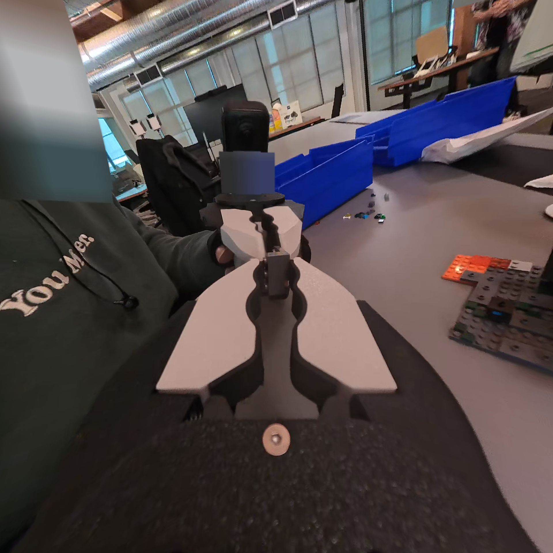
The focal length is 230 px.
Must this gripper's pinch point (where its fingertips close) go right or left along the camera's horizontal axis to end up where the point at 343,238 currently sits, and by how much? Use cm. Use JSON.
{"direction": "right", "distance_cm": 11.8}

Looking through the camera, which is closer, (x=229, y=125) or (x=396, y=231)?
(x=229, y=125)

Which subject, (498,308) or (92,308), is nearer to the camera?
(498,308)

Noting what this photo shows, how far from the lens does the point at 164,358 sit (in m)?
0.07

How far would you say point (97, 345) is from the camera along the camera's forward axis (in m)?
0.21

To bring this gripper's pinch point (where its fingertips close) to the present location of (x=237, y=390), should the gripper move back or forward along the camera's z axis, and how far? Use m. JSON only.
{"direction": "back", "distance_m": 0.074}

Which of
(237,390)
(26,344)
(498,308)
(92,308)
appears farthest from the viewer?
(92,308)

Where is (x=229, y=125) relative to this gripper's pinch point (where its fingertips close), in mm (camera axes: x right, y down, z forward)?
(-43, -129, 68)

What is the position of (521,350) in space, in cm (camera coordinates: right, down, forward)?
(18.8, 5.7, 17.8)

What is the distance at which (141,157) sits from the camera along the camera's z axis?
1182mm

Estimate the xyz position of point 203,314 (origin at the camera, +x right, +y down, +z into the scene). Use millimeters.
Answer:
(-28, 15, 88)

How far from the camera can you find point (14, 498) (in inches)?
5.57

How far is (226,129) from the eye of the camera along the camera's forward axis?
21.4cm

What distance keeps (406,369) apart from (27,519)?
25.0 cm

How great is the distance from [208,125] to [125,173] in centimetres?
198.1

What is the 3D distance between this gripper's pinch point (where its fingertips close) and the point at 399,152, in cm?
59.4

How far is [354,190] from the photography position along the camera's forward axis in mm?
526

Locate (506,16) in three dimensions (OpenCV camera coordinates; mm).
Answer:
(2315, -2610, 2332)

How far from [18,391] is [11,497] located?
0.197 feet

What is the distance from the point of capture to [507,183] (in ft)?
1.27

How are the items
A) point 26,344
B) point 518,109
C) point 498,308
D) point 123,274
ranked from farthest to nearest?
1. point 518,109
2. point 123,274
3. point 498,308
4. point 26,344

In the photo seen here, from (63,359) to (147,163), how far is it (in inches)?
50.95

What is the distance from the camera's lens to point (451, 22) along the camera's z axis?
4414mm

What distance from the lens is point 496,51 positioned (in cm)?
234.5

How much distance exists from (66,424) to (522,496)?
11.48 inches

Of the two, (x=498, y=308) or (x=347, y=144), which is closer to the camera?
(x=498, y=308)

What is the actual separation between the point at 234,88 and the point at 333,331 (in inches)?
249.92
